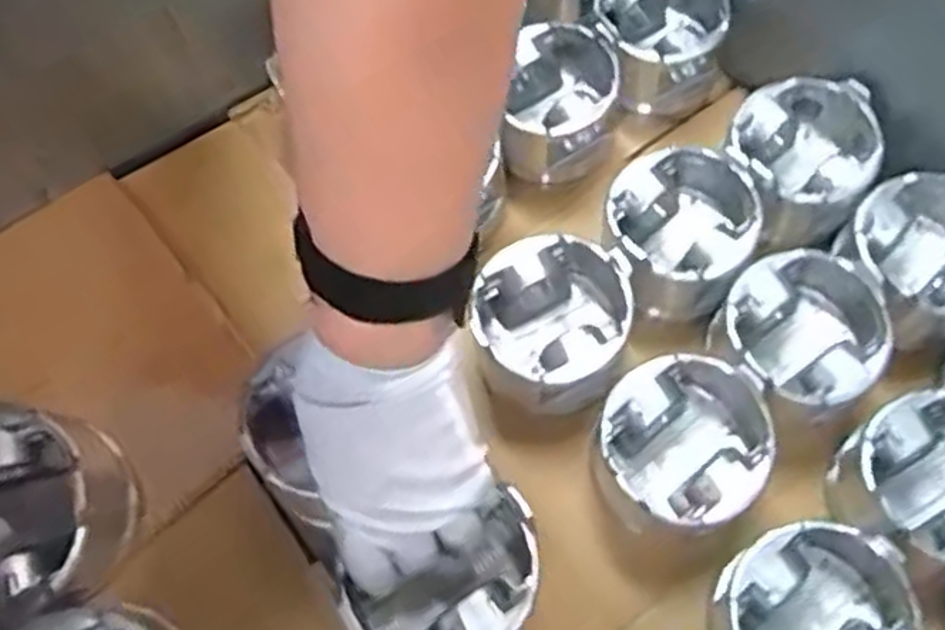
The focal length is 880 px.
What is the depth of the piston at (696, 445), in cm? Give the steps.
Endpoints: (685, 353), (686, 538)
True size ~ 11.2 cm
Size in the image = sqrt((686 - 685)**2 + (538 - 353)**2) = 185 px
Distance = focal length * true size / size in the image = 880 * 11.2 / 185 = 53.3 cm
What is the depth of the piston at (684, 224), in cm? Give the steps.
Endpoints: (683, 146), (683, 324)
True size ~ 12.0 cm
Size in the image = 324 - 146 = 178 px
Distance = focal length * true size / size in the image = 880 * 12.0 / 178 = 59.3 cm
